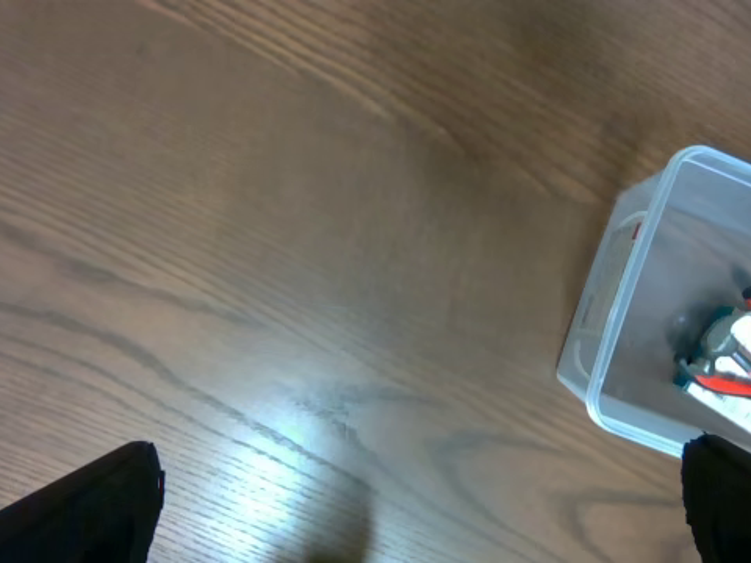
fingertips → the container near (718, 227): 0.400 metres
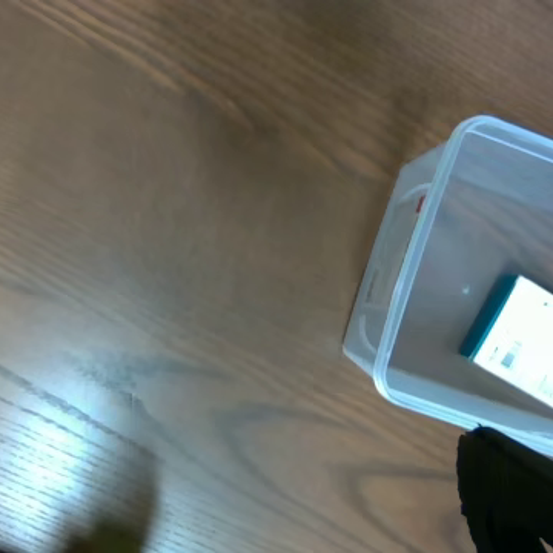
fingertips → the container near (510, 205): 0.404 metres
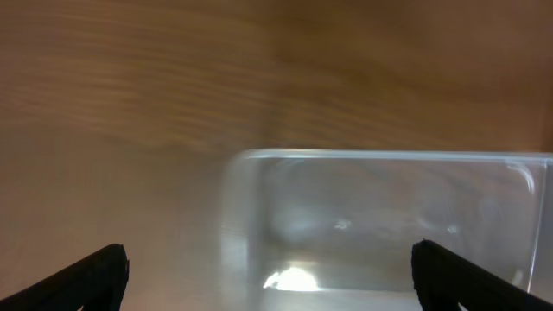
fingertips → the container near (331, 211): 0.233 metres
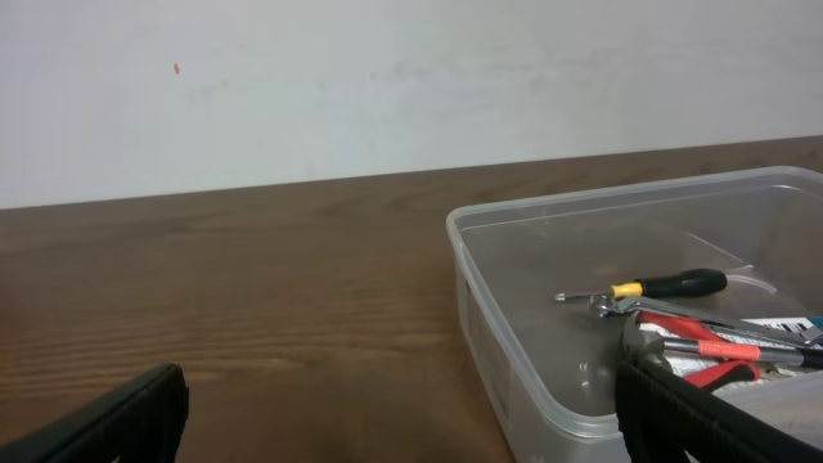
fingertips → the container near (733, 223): 0.398 metres
